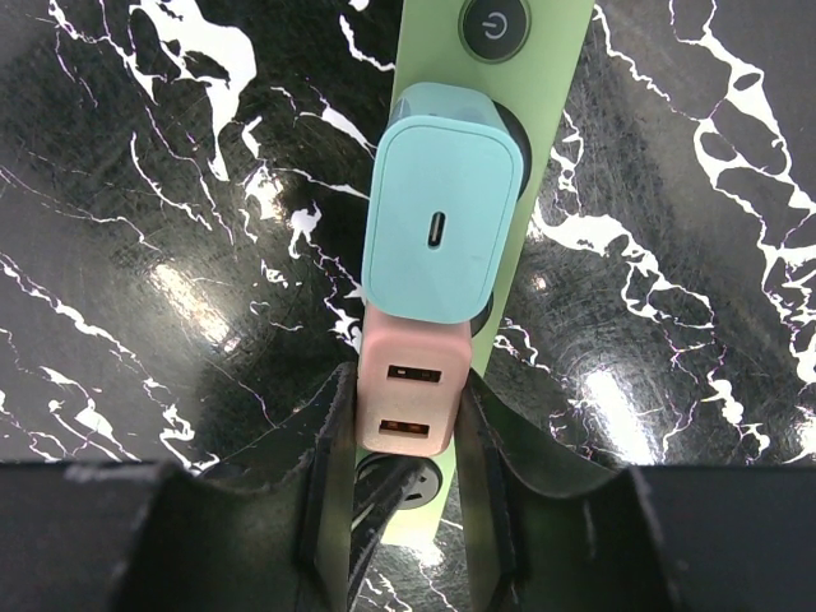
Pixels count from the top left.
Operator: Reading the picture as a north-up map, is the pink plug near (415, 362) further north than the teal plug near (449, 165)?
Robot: no
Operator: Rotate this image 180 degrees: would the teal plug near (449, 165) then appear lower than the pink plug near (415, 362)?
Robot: yes
